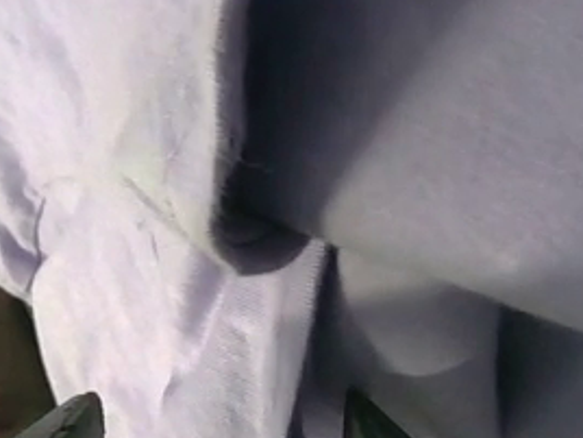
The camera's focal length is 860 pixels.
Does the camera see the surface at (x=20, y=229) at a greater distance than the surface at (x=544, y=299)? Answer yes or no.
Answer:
yes
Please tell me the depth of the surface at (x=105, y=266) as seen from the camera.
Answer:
Roughly 10.5 in.
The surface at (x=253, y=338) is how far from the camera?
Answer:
Estimated at 6.4 in.
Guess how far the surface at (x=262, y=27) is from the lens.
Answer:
The depth is 3.9 in.
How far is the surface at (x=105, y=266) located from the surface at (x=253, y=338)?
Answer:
The distance is about 4.5 in.
